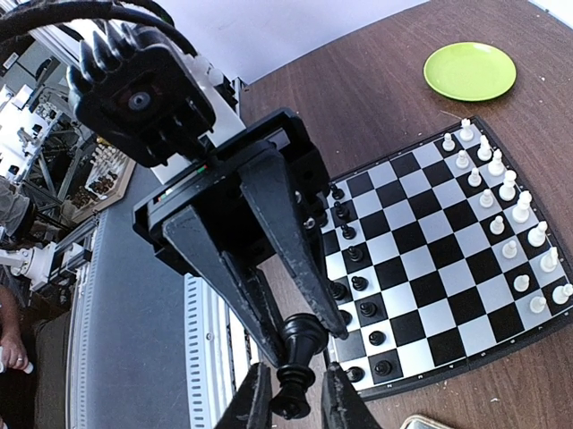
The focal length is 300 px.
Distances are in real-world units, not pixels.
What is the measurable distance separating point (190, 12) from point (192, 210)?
0.642m

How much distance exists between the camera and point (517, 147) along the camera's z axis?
0.309 m

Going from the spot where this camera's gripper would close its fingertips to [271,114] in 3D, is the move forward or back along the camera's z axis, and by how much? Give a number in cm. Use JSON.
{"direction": "forward", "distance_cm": 5.5}

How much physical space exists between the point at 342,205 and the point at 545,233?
24.6 cm

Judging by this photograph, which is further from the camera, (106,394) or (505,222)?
(106,394)

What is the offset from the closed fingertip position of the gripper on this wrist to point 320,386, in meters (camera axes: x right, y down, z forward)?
(0.030, 0.139, 0.206)

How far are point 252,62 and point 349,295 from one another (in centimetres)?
59.1

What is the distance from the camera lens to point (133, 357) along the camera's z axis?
446 millimetres

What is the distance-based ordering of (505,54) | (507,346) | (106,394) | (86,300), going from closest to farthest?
(507,346), (505,54), (106,394), (86,300)

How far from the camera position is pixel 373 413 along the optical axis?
259mm

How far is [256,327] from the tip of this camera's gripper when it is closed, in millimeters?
23

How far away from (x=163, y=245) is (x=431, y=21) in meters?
0.647

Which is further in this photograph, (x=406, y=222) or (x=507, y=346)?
(x=406, y=222)

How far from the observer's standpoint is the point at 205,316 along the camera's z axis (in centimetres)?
41.4

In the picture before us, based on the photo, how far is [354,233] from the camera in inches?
13.87

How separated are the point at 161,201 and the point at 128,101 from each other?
0.223 ft

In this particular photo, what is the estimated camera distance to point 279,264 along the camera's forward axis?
403 mm

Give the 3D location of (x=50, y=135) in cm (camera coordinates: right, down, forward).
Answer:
(-254.7, -81.5, 245.2)

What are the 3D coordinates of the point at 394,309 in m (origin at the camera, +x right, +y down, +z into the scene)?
(0.106, 0.100, 0.289)

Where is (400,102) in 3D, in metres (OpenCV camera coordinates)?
(0.172, -0.173, 0.436)

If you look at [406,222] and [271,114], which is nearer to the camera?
[271,114]

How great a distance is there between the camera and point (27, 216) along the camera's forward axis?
4.562 ft

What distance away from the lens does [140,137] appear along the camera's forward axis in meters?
0.097

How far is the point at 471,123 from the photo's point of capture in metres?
0.345

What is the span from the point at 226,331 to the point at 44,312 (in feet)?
2.834

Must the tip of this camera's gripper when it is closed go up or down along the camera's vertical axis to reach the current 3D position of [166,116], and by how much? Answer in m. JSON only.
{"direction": "up", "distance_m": 0.088}

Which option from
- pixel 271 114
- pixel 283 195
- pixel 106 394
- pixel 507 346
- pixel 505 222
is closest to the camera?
pixel 283 195
